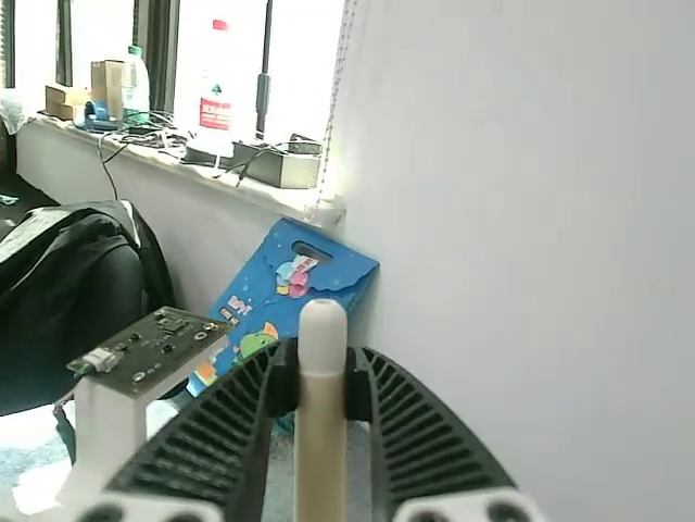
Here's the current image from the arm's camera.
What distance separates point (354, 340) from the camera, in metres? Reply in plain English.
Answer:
Point (354, 340) lies at roughly 0.630 m from the camera.
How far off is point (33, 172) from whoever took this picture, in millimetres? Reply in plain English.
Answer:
Point (33, 172) has a depth from the camera of 1331 mm.
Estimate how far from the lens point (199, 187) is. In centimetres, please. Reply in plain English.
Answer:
In this image, the depth of point (199, 187) is roughly 81.6 cm.
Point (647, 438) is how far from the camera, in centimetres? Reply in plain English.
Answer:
Point (647, 438) is at a depth of 40.7 cm.
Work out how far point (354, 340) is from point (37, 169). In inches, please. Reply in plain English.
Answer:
The Euclidean distance from point (354, 340) to point (37, 169) measures 45.0 in.
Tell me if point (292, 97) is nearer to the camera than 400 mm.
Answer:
No.
